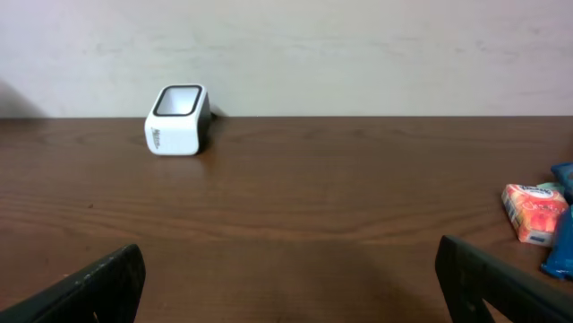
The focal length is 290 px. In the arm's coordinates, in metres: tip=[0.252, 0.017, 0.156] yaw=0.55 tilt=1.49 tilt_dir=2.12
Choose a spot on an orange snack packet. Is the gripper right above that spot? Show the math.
Orange snack packet: at (535, 205)
Spot straight below the gripper: below the image
Offset right in the image ≈ 0.262 m
Offset up in the image ≈ 0.179 m
Image right, in the arm's axes = (cos(yaw), sin(yaw)) = (cos(0.55), sin(0.55)) = (0.853, 0.523)
Image up, in the arm's axes = (-sin(yaw), cos(yaw)) = (-0.523, 0.853)
Move = offset right * image right + offset up * image up = 0.262 * (0.853, 0.523) + 0.179 * (-0.523, 0.853) = (0.130, 0.290) m
New position = tip + move = (0.252, 0.017) + (0.130, 0.290) = (0.382, 0.307) m
Distance to move = sqrt(0.130^2 + 0.290^2) = 0.318 m
Lined up (within 0.02 m)? 0.318 >= 0.02, so no
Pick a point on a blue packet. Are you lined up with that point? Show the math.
Blue packet: at (558, 266)
Spot straight below the gripper: below the image
Offset right in the image ≈ 0.244 m
Offset up in the image ≈ 0.118 m
Image right, in the arm's axes = (cos(yaw), sin(yaw)) = (cos(0.55), sin(0.55)) = (0.853, 0.523)
Image up, in the arm's axes = (-sin(yaw), cos(yaw)) = (-0.523, 0.853)
Move = offset right * image right + offset up * image up = 0.244 * (0.853, 0.523) + 0.118 * (-0.523, 0.853) = (0.146, 0.228) m
New position = tip + move = (0.252, 0.017) + (0.146, 0.228) = (0.398, 0.245) m
Distance to move = sqrt(0.146^2 + 0.228^2) = 0.271 m
Lined up (within 0.02 m)? 0.271 >= 0.02, so no
